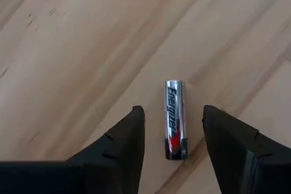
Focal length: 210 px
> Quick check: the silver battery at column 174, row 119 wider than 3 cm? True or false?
false
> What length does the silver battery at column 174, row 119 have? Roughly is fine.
roughly 5 cm
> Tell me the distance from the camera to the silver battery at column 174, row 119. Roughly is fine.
roughly 13 cm
